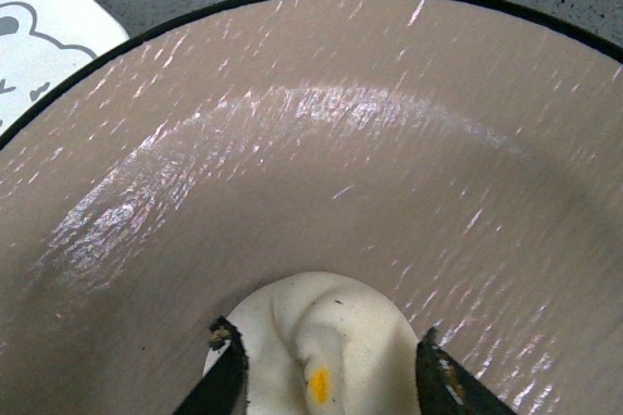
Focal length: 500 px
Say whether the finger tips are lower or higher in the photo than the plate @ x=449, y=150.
The finger tips are lower in the photo.

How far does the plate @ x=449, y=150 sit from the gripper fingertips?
Right now, the plate @ x=449, y=150 is 71 millimeters from the gripper tips.

